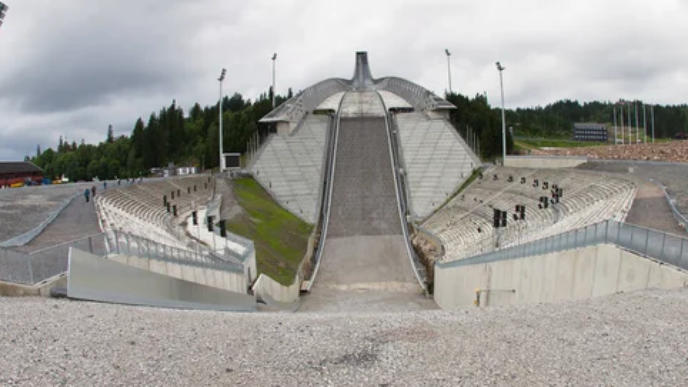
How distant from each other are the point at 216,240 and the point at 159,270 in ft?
34.4

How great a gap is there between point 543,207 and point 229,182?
2794 cm

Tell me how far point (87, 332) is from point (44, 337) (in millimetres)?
629

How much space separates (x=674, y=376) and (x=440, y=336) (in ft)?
10.6

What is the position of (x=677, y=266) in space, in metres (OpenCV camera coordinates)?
(7.09, 1.55, 12.63)

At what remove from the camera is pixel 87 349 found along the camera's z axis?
8.17 m

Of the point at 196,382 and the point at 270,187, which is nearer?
the point at 196,382

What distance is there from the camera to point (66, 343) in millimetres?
8344

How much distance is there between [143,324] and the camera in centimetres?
977

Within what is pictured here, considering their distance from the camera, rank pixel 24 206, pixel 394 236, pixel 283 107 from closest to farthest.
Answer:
1. pixel 24 206
2. pixel 394 236
3. pixel 283 107

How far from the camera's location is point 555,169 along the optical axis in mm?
46973

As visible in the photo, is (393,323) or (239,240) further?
(239,240)

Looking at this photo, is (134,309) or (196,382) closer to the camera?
(196,382)

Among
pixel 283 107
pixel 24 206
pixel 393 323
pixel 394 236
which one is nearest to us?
pixel 393 323

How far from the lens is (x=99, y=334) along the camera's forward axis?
893 centimetres

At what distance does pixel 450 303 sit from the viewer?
89.1ft

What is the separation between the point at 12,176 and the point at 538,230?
66.0 meters

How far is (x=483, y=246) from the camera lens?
31613 mm

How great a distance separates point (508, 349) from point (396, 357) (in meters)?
1.60

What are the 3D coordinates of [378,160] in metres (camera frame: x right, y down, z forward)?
(3.67, -3.45, 62.54)

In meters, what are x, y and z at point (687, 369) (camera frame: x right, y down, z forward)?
(4.20, 2.15, 7.29)

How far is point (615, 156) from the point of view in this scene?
63.2 meters

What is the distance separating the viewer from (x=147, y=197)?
1441 inches
